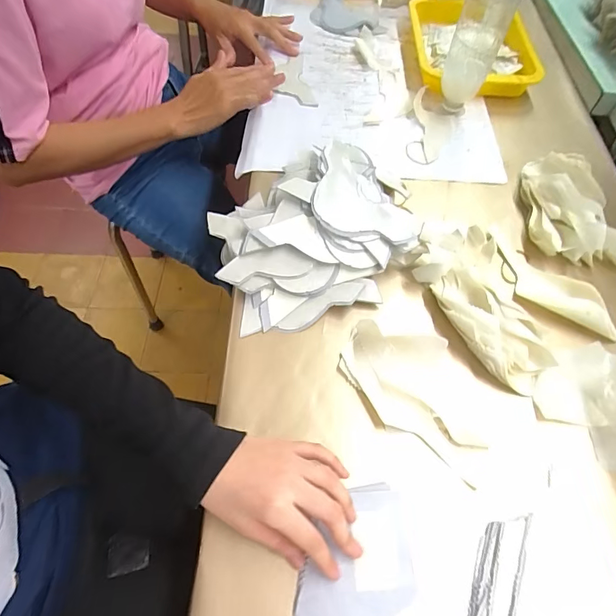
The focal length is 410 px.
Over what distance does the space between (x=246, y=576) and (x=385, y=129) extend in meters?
0.569

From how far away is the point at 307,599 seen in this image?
32.8 centimetres

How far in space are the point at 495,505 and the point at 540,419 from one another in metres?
0.099

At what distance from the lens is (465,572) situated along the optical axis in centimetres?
34.0

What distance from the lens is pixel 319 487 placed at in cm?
33.3

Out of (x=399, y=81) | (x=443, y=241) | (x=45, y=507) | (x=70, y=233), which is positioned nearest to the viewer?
(x=45, y=507)

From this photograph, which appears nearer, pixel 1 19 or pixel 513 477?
pixel 513 477

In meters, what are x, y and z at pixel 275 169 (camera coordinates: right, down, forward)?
(-0.045, -0.190, 0.557)

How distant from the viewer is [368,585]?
331 mm

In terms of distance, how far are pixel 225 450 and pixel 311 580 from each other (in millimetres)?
123

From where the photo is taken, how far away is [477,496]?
0.370 meters

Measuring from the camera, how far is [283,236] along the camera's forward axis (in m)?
0.449

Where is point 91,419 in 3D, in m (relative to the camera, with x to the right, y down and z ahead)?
(-0.182, 0.093, 0.351)

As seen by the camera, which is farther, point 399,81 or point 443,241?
point 399,81

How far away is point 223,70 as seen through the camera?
0.631 meters

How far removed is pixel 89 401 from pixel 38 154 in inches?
15.10

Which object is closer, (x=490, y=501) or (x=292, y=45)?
(x=490, y=501)

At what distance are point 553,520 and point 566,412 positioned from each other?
0.332ft

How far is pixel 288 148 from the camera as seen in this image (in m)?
0.571

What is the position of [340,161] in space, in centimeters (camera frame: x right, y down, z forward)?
(3.7, -16.8, 46.4)

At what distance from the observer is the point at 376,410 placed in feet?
1.336

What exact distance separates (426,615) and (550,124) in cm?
65.7

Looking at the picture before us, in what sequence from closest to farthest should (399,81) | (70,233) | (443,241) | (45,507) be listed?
(45,507), (443,241), (399,81), (70,233)
